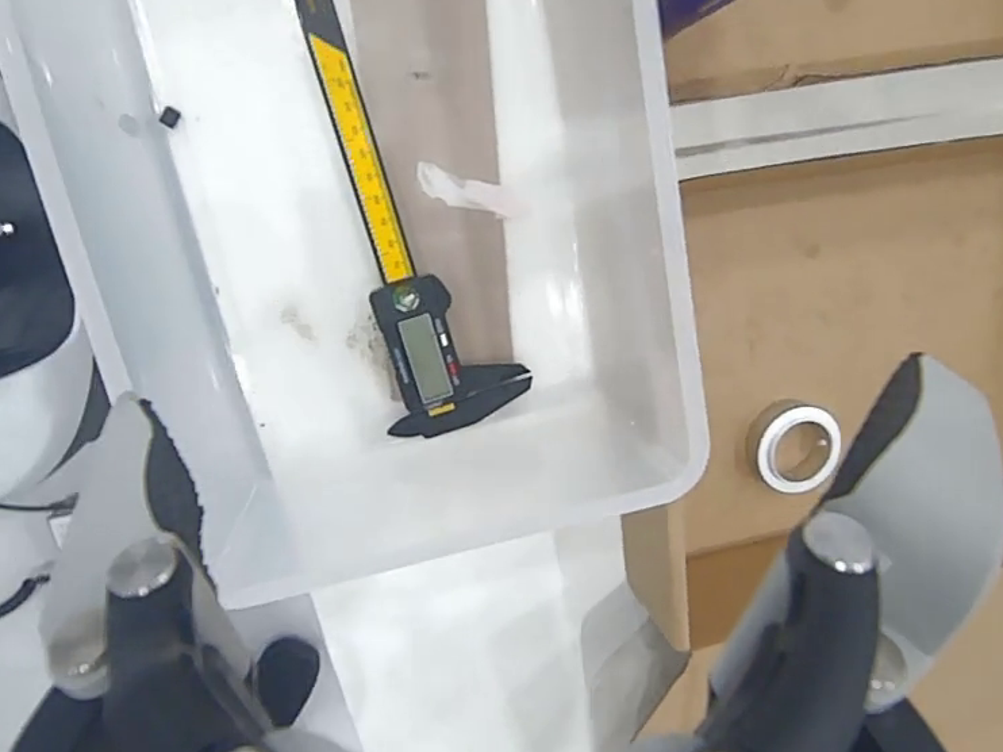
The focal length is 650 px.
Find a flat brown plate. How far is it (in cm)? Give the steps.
Position in the image: (442, 76)
Endpoints: (378, 139), (495, 129)
Apparent size = √((495 − 378)² + (139 − 129)²) = 117 px
Actual size ≈ 5.3 cm
Distance from the camera = focal length × actual size ÷ apparent size = 650 × 5.3 ÷ 117 = 29.4 cm
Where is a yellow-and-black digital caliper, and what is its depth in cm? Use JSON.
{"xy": [360, 125], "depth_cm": 27.6}
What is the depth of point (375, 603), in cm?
34.1
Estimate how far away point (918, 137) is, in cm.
26.1
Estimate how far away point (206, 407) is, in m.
0.275
